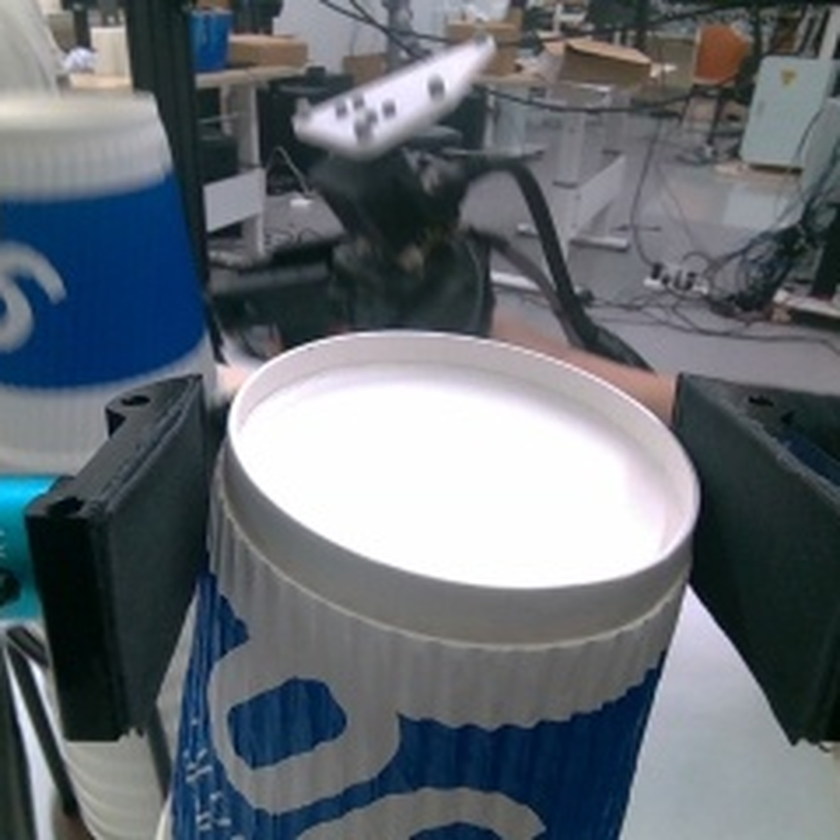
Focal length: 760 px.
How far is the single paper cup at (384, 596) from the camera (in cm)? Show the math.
True size ≈ 5.1 cm
Edges: (211, 573), (672, 635)
Size in pixels = √((672 - 211)² + (635 - 573)²) = 465 px
Depth = focal length · true size / size in pixels = 760 · 5.1 / 465 = 8.3 cm
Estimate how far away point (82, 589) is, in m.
0.070
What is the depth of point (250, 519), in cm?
8.0
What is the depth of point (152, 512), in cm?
7.9
